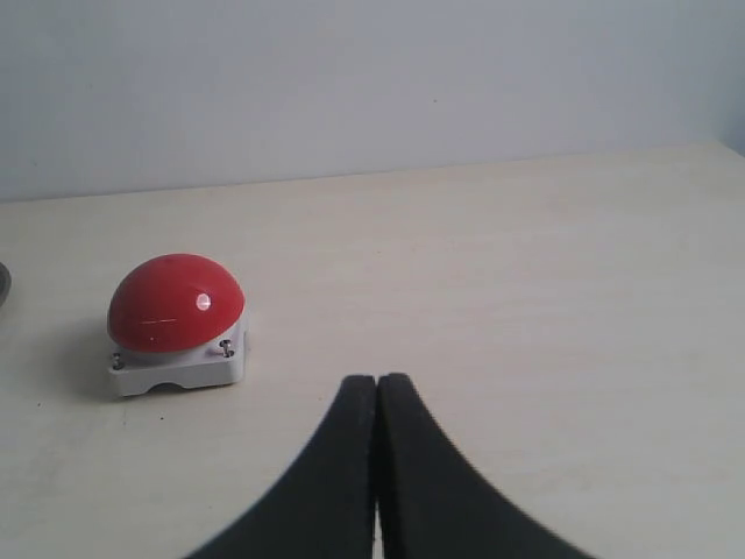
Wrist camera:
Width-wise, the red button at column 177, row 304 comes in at 9 cm.
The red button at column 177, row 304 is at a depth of 36 cm.
